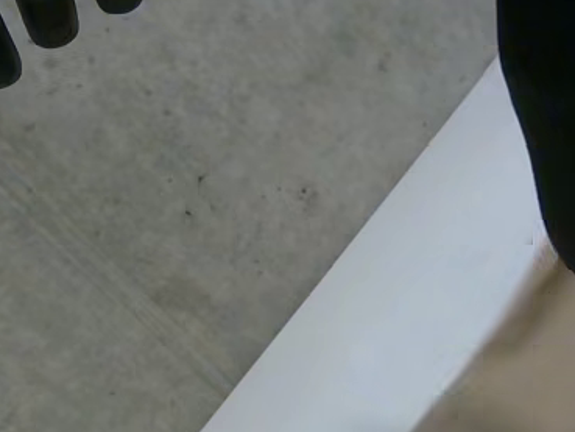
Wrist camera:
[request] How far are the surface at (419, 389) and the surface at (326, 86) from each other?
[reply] approximately 45.2 centimetres
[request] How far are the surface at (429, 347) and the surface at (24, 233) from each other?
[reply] approximately 37.8 centimetres
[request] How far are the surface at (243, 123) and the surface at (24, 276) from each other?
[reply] approximately 27.8 centimetres
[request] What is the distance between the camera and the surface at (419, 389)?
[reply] approximately 34.3 centimetres
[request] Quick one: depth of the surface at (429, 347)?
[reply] approximately 37.2 centimetres
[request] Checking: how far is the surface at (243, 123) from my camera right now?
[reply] approximately 66.7 centimetres
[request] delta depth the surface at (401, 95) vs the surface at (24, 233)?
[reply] approximately 21.6 centimetres
